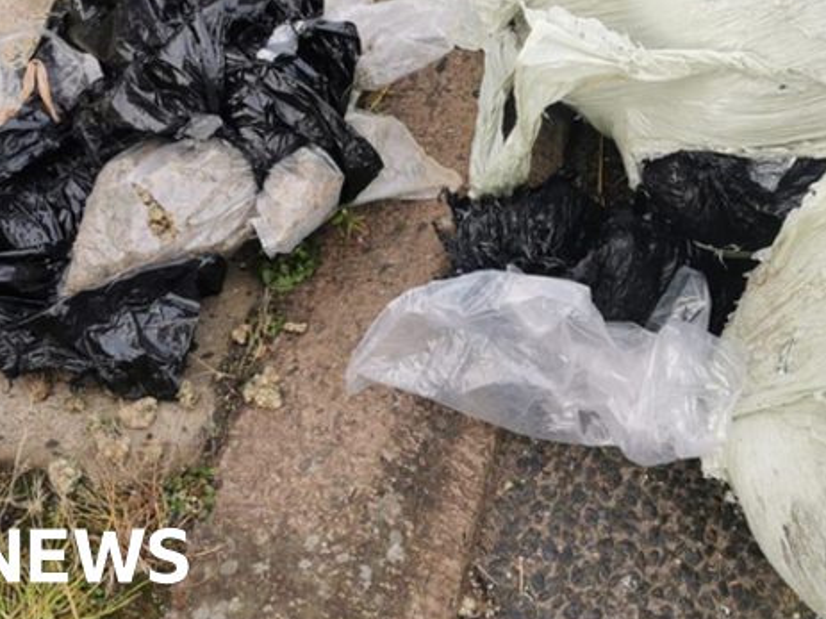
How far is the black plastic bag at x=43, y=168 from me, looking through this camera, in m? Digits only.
2.01
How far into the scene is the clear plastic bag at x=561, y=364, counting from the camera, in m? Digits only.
1.87
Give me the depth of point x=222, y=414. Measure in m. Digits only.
1.91
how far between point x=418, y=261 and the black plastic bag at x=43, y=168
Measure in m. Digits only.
0.55
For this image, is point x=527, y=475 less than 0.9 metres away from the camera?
No.
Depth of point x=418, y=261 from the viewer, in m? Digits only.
2.07
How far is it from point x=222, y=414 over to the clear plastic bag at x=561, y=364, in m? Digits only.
0.47
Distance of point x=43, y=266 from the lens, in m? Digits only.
1.93
